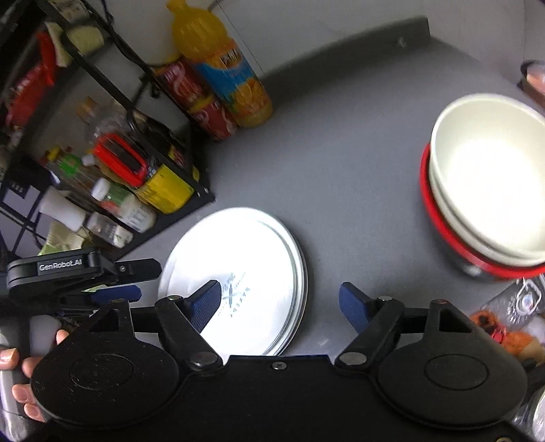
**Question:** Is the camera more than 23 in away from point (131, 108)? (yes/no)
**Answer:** no

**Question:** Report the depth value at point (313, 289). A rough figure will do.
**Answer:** 29 cm

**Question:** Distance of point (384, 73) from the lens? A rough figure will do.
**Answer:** 39 cm

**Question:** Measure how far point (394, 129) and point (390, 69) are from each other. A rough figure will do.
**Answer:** 17 cm

